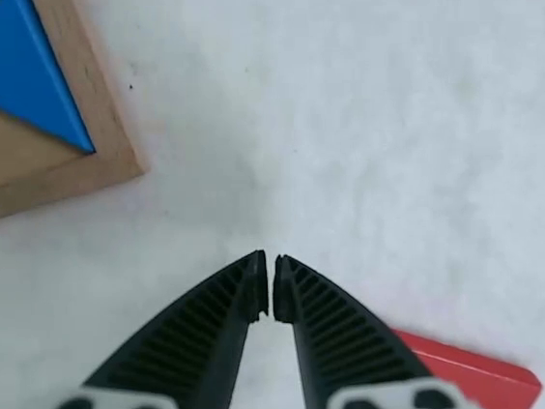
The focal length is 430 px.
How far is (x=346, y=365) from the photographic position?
0.284ft

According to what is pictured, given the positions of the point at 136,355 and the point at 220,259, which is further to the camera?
the point at 220,259

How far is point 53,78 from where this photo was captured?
0.375 feet

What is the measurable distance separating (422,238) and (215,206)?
0.214 ft

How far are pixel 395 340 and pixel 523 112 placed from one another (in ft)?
0.26

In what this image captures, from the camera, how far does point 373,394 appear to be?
0.07m

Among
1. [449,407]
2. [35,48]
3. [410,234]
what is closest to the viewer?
[449,407]

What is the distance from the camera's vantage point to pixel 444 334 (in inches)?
5.70

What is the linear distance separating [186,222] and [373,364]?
0.07 metres

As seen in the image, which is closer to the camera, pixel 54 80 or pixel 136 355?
pixel 136 355

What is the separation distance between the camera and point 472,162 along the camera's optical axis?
0.13 metres

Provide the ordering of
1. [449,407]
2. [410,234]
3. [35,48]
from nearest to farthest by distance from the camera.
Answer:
1. [449,407]
2. [35,48]
3. [410,234]

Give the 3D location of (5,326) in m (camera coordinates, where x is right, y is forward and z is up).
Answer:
(-0.090, 0.149, -0.041)

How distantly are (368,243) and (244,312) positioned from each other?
4.7 centimetres

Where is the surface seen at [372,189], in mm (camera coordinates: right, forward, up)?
(30, 131, 5)

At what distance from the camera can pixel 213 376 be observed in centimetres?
9.1

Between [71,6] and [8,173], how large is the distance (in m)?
0.05

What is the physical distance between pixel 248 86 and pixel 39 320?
104 mm

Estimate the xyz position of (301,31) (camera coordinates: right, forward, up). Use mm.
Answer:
(8, 119, 47)

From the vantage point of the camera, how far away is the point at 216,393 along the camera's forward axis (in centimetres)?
9.5

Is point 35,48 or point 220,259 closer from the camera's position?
point 35,48

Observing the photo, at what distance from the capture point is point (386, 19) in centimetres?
11.8

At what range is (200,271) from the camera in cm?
14.1
